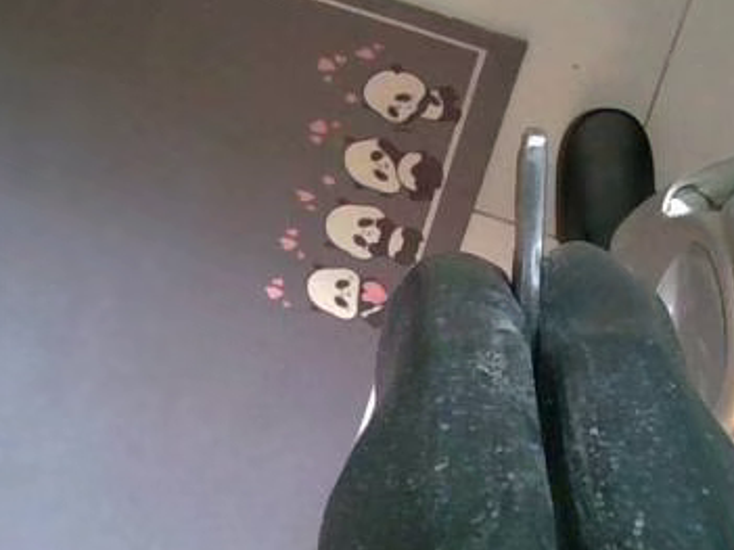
Measured from the camera, pixel (396, 38) is 61.4cm away.
The direct distance between pixel (396, 38) and pixel (172, 32) works out to 16.6cm.
Relative to the camera, pixel (147, 218) sits at a depth of 66.6cm.
Pixel (172, 32) lies at roughly 63.5cm from the camera.
